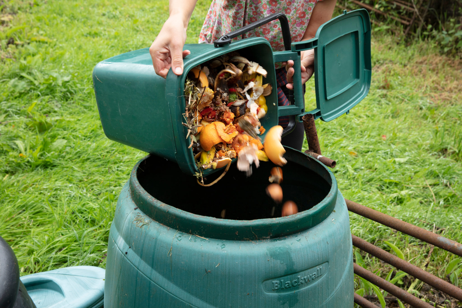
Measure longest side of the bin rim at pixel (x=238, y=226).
418 mm
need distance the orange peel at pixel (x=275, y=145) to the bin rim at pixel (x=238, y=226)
314 mm
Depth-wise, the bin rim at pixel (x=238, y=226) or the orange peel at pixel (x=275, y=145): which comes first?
The bin rim
